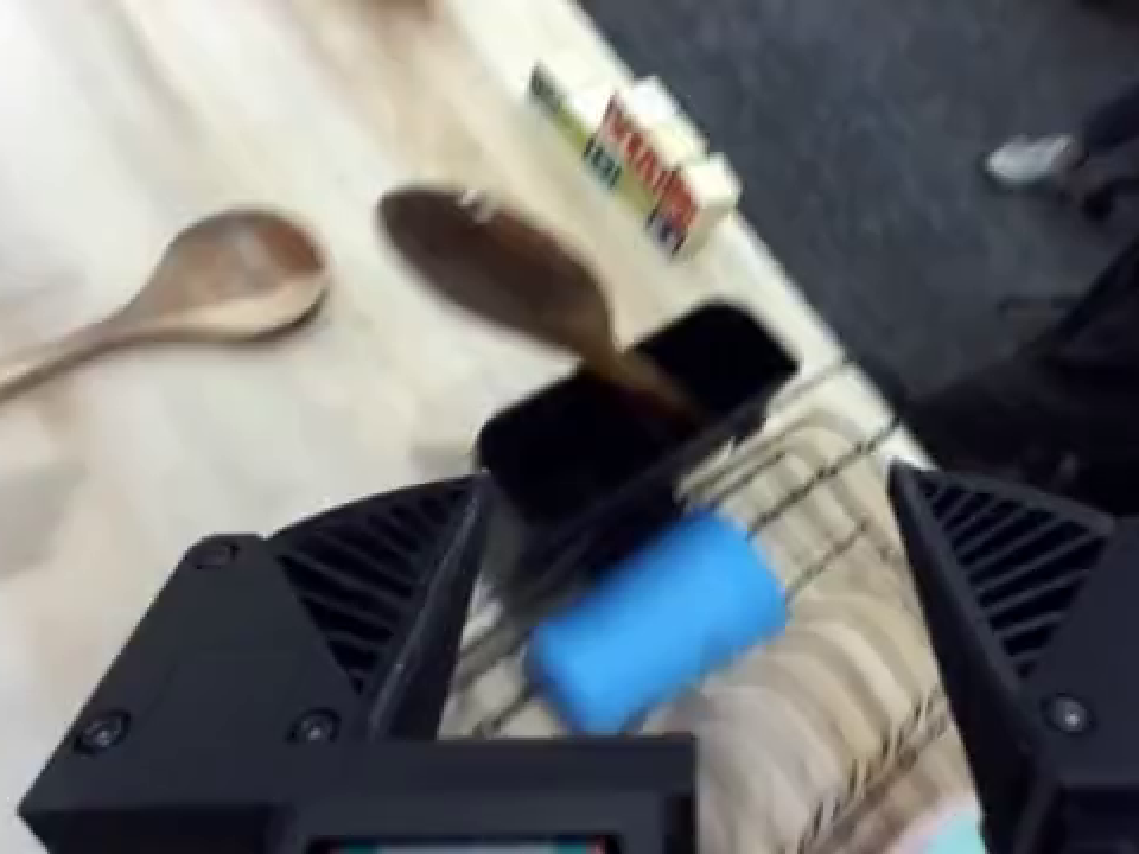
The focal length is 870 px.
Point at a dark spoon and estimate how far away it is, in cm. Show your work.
Position in the image: (506, 271)
Opposite edges: (521, 333), (564, 248)
Size in pixels = √((564 - 521)² + (333 - 248)²) = 95 px
Real size ≈ 3.2 cm
Distance from the camera = focal length × real size / size in pixels = 870 × 3.2 / 95 = 29.3 cm
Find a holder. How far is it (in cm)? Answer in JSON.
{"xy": [622, 428], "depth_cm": 38.1}
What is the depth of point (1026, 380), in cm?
119.3
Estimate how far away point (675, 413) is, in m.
0.370
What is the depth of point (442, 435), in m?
0.453
